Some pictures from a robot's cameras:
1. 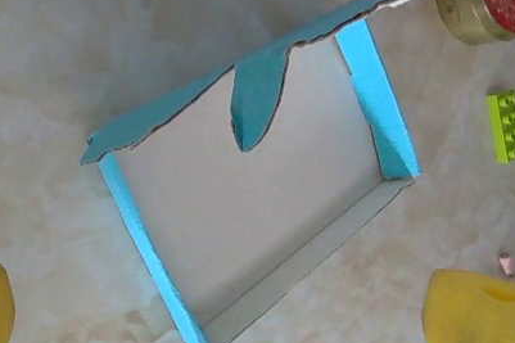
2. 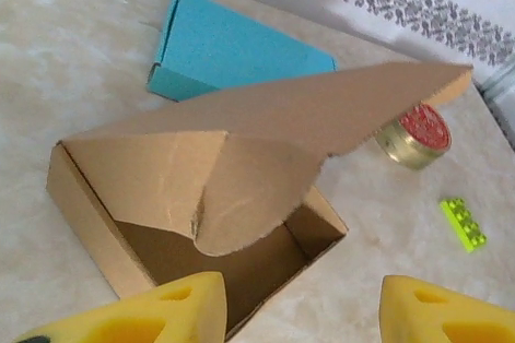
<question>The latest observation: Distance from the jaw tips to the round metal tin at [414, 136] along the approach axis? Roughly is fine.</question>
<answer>0.38 m</answer>
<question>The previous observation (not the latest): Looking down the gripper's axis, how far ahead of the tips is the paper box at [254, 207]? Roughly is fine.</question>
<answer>0.19 m</answer>
